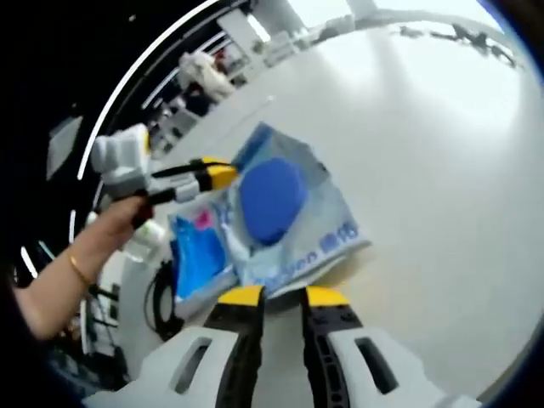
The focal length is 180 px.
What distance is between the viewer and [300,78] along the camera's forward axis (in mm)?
387

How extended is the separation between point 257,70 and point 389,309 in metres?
3.215

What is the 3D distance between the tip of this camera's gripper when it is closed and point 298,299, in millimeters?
15

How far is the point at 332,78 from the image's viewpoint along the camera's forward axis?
29.5cm

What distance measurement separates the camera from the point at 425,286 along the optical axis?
7.8 centimetres

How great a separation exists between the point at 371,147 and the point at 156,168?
268 mm

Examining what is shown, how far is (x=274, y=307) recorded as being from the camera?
5.06 inches

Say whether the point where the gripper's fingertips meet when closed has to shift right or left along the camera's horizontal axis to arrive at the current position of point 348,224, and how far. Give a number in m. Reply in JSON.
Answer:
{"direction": "right", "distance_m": 0.035}

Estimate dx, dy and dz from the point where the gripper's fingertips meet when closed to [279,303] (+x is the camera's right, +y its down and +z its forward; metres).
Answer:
(-0.012, 0.020, 0.001)

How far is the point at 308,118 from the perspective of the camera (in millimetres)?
247

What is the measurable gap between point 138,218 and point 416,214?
0.299 metres

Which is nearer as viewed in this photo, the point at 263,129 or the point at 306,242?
the point at 306,242

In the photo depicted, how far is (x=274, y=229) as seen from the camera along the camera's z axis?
6.08 inches

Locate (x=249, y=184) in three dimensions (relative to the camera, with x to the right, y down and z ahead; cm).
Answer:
(-3.5, -2.6, 20.5)

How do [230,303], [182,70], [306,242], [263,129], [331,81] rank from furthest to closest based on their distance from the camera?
[182,70] > [331,81] > [263,129] > [306,242] > [230,303]

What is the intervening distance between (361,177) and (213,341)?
0.158m

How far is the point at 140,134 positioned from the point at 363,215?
241 millimetres

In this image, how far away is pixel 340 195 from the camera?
0.431 feet

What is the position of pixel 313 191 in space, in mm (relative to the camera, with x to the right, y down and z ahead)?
(28, -14, 152)

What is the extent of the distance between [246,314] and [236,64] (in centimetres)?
574.0

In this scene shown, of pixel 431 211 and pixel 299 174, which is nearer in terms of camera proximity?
pixel 431 211

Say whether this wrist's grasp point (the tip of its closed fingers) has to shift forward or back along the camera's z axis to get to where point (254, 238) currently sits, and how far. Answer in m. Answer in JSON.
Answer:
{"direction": "forward", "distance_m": 0.037}

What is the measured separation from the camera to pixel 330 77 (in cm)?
30.4

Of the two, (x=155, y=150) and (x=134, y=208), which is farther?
(x=155, y=150)

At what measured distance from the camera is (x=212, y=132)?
1.711 ft

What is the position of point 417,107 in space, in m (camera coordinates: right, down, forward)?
(0.168, -0.122, 0.146)

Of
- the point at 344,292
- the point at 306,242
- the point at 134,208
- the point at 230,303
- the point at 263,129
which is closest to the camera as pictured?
the point at 230,303
